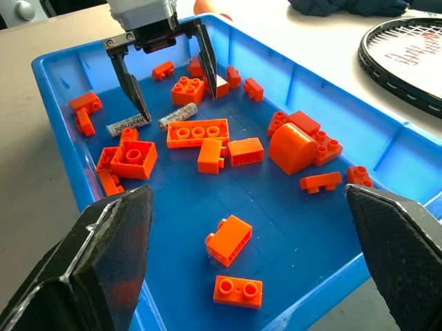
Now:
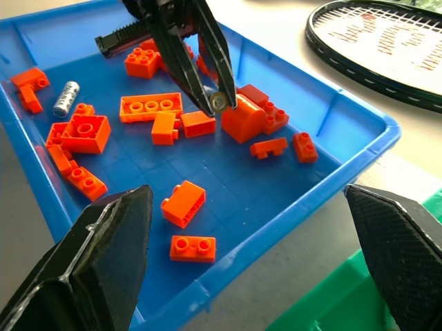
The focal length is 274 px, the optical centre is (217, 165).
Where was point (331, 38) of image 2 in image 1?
[388, 61]
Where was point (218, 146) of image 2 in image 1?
[265, 177]
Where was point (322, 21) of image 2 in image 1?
[377, 42]
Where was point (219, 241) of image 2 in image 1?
[266, 284]
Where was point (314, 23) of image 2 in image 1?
[368, 44]
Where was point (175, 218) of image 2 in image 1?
[220, 255]
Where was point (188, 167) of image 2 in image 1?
[234, 198]
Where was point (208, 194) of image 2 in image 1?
[255, 231]
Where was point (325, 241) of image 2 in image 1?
hidden
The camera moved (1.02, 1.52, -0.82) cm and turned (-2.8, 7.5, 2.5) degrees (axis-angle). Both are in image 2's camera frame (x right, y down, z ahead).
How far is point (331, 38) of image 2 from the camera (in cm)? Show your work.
Same point in image 1: (388, 61)
Lens distortion: small
With the camera's turn undone = (388, 61) rotated by (2.8, -7.5, -2.5) degrees = (340, 47)
Shift in x = 340 − 331 = 9 px, too small to triangulate
Depth ≈ 38.9 cm
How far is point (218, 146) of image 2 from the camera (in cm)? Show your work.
Same point in image 1: (265, 177)
Lens distortion: small
With the camera's turn undone = (265, 177) rotated by (2.8, -7.5, -2.5) degrees = (229, 162)
Shift in y = 162 − 146 = 16 px
Pixels from centre = 162 − 165 = -3 px
Depth = (focal length × move down − pixels from centre × move ahead) ÷ shift = (274 × 1.52 − (-3) × (-0.82)) ÷ 16 = (416.48 − 2.46) ÷ 16 = 414.02 ÷ 16 = 25.9 cm
